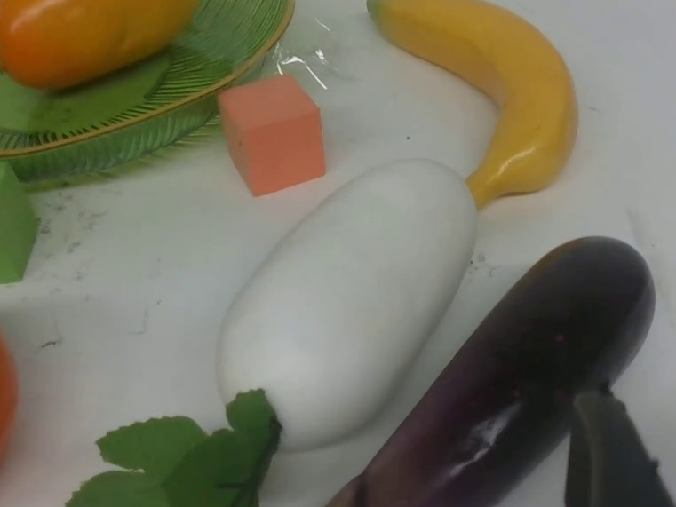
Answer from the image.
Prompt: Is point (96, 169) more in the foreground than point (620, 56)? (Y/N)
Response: Y

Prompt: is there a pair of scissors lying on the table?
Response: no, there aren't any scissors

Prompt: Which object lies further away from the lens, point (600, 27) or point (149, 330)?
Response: point (600, 27)

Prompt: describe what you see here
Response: a white surface holds what look like toy fruits and vegetables, including a banana, a dark eggplant and a fat white one with green leaves. there's a green dish with a shiny orange item in it at the top left, and a couple of colored blocks nearby. part of a dark gripper shows at the bottom right.

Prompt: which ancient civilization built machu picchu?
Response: the inca built machu picchu in the 15th century.

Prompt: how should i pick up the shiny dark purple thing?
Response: grip it gently but firmly around the middle, since its smooth, rounded surface could slip or roll.

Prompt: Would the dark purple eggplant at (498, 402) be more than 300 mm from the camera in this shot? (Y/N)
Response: N

